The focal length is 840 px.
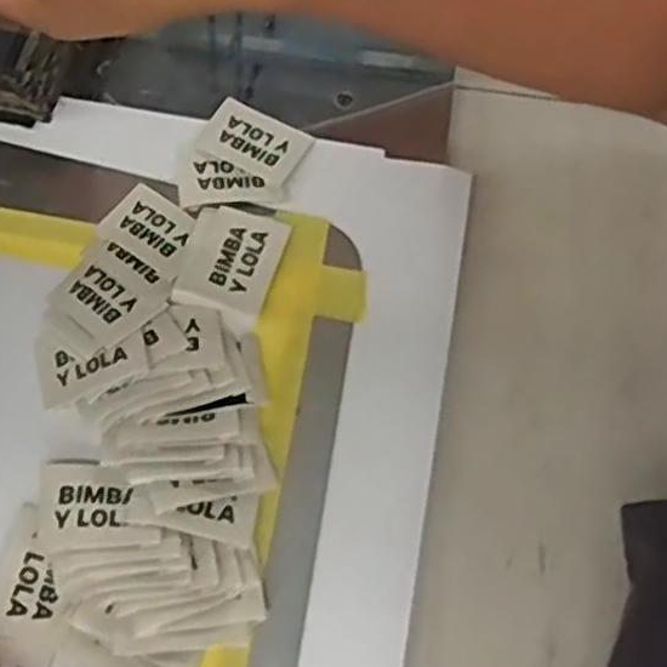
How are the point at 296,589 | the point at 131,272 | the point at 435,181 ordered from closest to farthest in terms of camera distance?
the point at 296,589 < the point at 131,272 < the point at 435,181

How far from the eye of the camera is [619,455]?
36.9 cm

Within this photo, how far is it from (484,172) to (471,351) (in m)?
0.090

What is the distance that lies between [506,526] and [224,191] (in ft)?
0.614

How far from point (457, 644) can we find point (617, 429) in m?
0.112

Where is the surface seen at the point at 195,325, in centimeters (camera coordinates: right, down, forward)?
(-5.9, -0.3, 35.2)

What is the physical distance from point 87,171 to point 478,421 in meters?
0.211

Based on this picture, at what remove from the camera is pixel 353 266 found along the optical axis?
14.71 inches

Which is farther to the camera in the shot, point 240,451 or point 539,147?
point 539,147

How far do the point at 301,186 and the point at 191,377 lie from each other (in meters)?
0.107

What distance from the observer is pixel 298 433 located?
341 millimetres

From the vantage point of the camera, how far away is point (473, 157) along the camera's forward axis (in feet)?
1.360

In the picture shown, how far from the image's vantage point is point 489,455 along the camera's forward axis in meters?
0.365

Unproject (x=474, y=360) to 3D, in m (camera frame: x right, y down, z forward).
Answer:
(0.061, 0.012, 0.382)

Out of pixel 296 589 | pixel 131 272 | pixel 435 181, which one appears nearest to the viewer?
pixel 296 589

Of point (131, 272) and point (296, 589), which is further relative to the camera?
point (131, 272)

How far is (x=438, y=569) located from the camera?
1.142ft

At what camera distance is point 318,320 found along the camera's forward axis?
36.4 centimetres

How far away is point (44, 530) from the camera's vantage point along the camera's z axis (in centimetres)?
31.8

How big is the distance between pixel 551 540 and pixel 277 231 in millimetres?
170

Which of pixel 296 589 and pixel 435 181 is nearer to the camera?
pixel 296 589

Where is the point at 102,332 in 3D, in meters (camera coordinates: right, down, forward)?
(-0.095, 0.000, 0.339)

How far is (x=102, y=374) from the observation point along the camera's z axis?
1.107 ft
